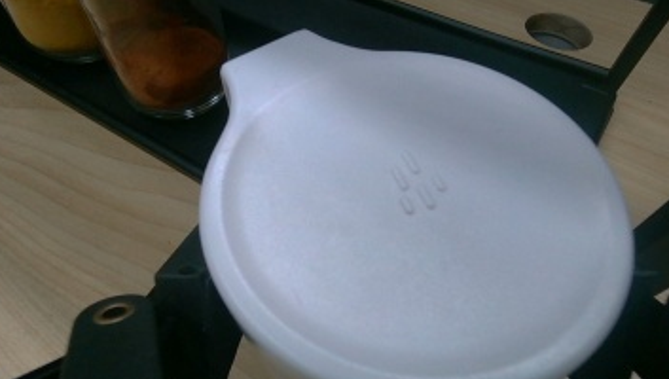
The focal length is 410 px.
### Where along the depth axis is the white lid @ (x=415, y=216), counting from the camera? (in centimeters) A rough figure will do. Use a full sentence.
The camera is separated from the white lid @ (x=415, y=216) by 5 cm.

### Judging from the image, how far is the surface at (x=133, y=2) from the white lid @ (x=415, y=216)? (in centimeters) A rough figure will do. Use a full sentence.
A straight line from the surface at (x=133, y=2) to the white lid @ (x=415, y=216) would be 17 cm long.

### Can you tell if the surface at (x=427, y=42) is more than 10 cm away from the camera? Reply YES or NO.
YES

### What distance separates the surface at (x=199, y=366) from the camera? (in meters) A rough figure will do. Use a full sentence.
From the lens, the surface at (x=199, y=366) is about 0.07 m away.

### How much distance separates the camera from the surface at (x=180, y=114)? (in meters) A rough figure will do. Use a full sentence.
In camera coordinates, the surface at (x=180, y=114) has a depth of 0.22 m.

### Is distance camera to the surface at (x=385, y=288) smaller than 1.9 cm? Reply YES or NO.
NO

